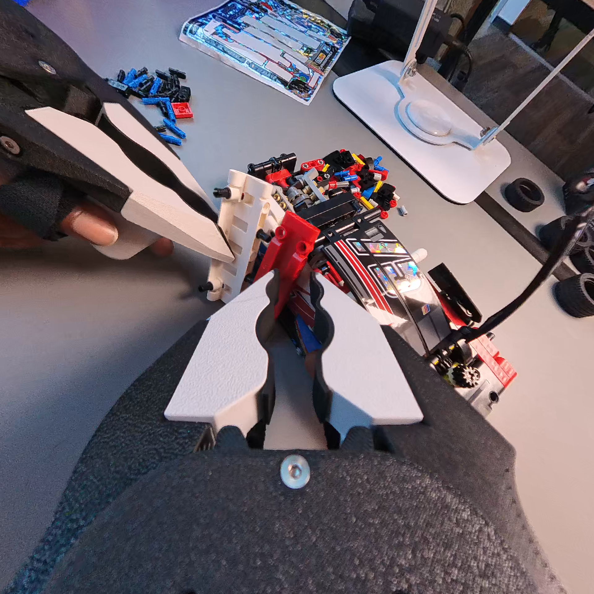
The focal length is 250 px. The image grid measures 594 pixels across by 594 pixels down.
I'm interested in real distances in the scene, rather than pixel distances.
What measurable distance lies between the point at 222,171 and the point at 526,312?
32.6 cm

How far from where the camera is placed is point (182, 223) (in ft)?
0.43

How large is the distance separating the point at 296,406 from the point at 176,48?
0.39 m

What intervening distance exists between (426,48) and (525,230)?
0.29m

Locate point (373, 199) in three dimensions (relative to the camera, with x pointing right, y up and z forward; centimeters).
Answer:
(7.8, 9.9, 25.3)

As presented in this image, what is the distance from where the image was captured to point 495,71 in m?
2.08

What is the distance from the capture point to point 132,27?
0.27m

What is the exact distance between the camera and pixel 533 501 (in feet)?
0.60

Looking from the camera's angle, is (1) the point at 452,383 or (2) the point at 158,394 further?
(1) the point at 452,383

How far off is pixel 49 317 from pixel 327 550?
0.20 metres

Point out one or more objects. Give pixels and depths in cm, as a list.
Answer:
- grey bench (257, 128): 26.0 cm

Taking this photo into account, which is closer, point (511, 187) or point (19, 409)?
point (19, 409)

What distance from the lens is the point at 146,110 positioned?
0.24 metres

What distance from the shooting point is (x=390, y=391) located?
0.228ft

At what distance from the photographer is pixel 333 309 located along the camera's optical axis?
102mm

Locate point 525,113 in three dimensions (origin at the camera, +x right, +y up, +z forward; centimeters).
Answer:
(178.2, 143.6, 194.6)

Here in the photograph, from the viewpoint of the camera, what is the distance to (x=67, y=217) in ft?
0.39

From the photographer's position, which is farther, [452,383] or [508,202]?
[508,202]
